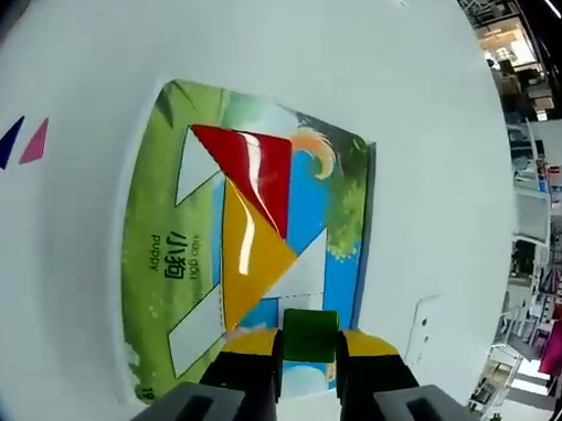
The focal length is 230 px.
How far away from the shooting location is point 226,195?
123 millimetres

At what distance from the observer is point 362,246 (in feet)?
0.51

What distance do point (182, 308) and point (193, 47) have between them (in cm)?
17.5

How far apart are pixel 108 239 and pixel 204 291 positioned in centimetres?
5.9

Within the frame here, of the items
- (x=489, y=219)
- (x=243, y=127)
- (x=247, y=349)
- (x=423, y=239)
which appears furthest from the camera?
(x=489, y=219)

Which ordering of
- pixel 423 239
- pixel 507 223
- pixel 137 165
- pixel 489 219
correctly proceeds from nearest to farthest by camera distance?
pixel 137 165, pixel 423 239, pixel 489 219, pixel 507 223

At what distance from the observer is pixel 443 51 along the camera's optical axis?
0.30 metres

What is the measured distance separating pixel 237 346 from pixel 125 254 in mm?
73

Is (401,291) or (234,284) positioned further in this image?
(401,291)

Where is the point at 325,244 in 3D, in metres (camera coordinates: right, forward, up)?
(0.028, 0.145, -0.021)

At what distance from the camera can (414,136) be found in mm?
225

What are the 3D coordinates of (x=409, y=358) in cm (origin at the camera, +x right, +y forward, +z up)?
(15.9, 22.1, -19.1)

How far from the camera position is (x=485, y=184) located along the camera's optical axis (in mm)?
329

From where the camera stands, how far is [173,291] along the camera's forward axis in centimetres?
10.9

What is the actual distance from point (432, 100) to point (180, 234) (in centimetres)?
33.8

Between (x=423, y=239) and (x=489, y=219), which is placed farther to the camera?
(x=489, y=219)

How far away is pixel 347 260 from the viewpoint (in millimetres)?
151

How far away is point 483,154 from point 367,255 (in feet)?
1.37

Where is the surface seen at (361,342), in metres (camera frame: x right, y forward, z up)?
(0.034, 0.085, -0.057)

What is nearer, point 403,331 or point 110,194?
point 110,194

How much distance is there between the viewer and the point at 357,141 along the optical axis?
16.2cm

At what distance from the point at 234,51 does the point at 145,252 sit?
15.2cm

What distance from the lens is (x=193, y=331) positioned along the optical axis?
0.11 metres
